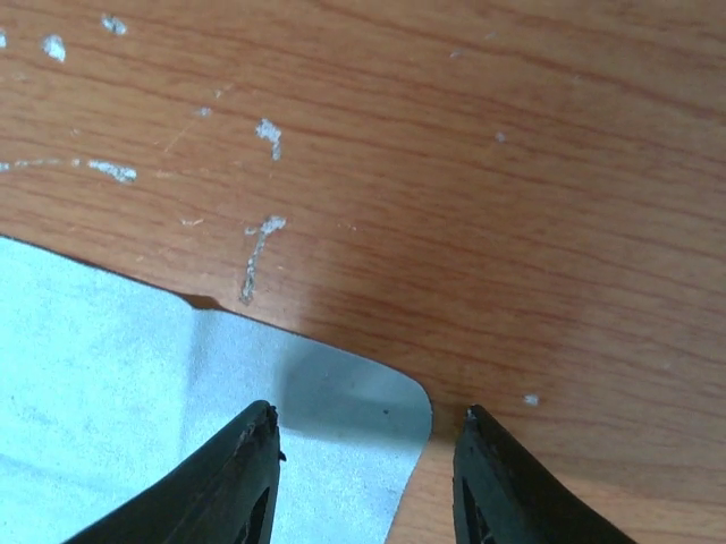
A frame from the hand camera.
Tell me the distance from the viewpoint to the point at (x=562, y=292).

Approximately 8.5 cm

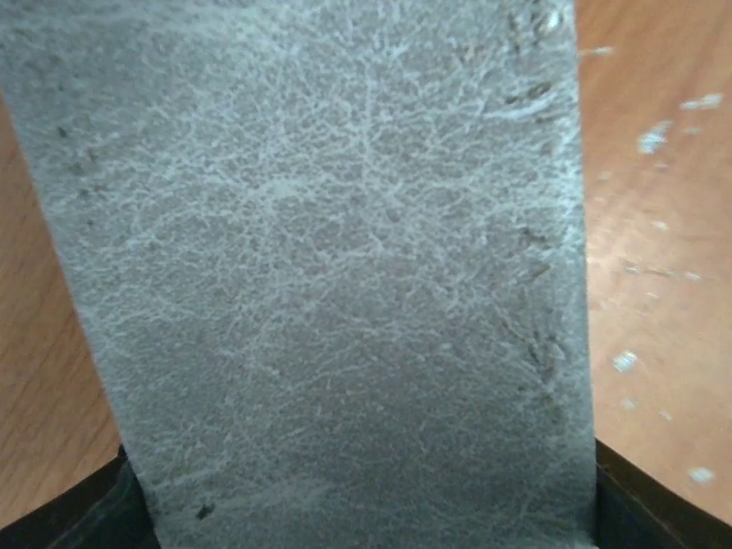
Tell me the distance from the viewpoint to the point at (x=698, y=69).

Approximately 10.3 cm

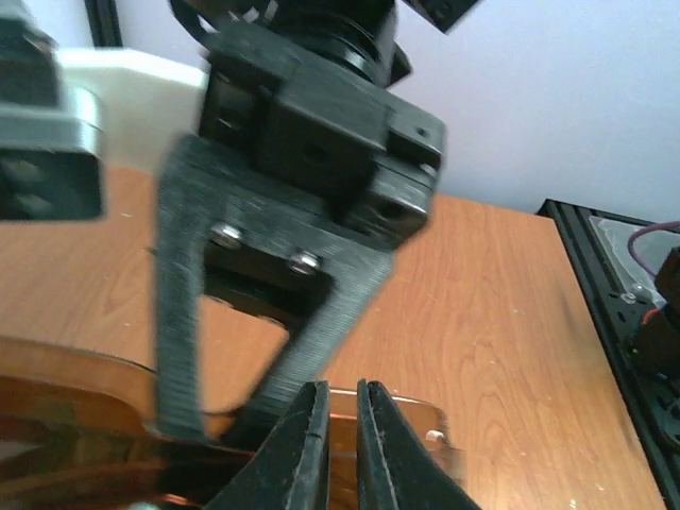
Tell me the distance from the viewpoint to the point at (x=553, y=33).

Approximately 53.6 cm

